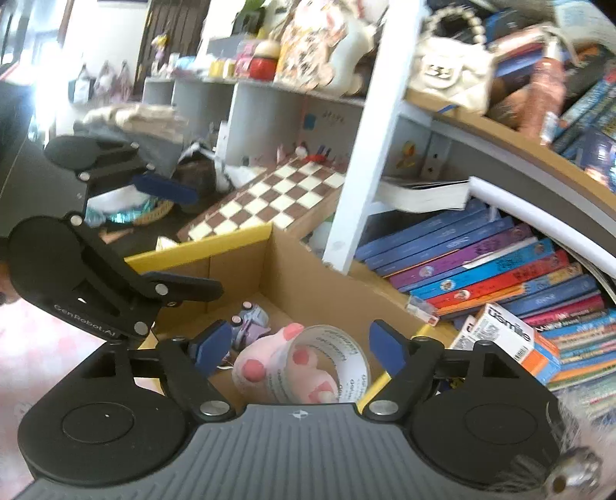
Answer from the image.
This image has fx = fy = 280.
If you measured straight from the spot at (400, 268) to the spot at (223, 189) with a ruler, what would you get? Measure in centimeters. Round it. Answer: 36 cm
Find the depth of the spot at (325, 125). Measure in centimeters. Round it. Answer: 74 cm
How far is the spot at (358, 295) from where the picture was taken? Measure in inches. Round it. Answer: 13 in
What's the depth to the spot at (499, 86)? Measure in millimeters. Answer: 256 mm
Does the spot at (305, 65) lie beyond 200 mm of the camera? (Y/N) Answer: Y
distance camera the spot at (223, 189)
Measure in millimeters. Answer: 545 mm
